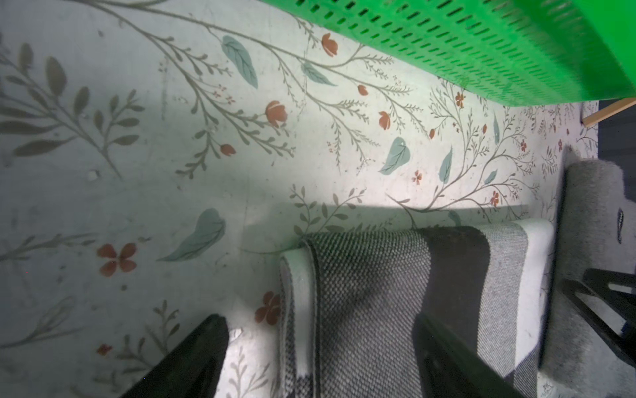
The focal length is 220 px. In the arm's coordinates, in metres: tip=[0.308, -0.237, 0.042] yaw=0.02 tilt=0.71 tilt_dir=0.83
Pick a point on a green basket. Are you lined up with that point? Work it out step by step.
Green basket: pixel (524, 51)
Going straight down, the gripper lands at: (315, 322)
Gap right in the picture: about 0.102 m
Gap up in the picture: about 0.121 m
Picture right, in the arm's axes = (cos(yaw), sin(yaw)) = (cos(0.02), sin(0.02)) = (1.000, 0.020)
Picture up, in the arm's axes = (-sin(yaw), cos(yaw)) = (-0.020, 1.000)
Move = gap right * picture right + gap up * picture up = 0.102 * (1.000, 0.020) + 0.121 * (-0.020, 1.000) = (0.100, 0.123) m
Target = tip + move = (0.308, -0.237) + (0.100, 0.123) = (0.408, -0.114) m
Distance to move = sqrt(0.100^2 + 0.123^2) = 0.159 m
Lined up (within 0.02 m)? 0.159 >= 0.02, so no
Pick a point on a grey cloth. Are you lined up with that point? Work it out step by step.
Grey cloth: pixel (579, 362)
Going straight down, the gripper lands at: (315, 322)
Gap right in the picture: about 0.349 m
Gap up in the picture: about -0.129 m
Picture right, in the arm's axes = (cos(yaw), sin(yaw)) = (cos(0.02), sin(0.02)) = (1.000, 0.020)
Picture up, in the arm's axes = (-sin(yaw), cos(yaw)) = (-0.020, 1.000)
Move = gap right * picture right + gap up * picture up = 0.349 * (1.000, 0.020) + (-0.129) * (-0.020, 1.000) = (0.352, -0.122) m
Target = tip + move = (0.308, -0.237) + (0.352, -0.122) = (0.660, -0.359) m
Distance to move = sqrt(0.352^2 + (-0.122)^2) = 0.373 m
Lined up (within 0.02 m)? 0.373 >= 0.02, so no
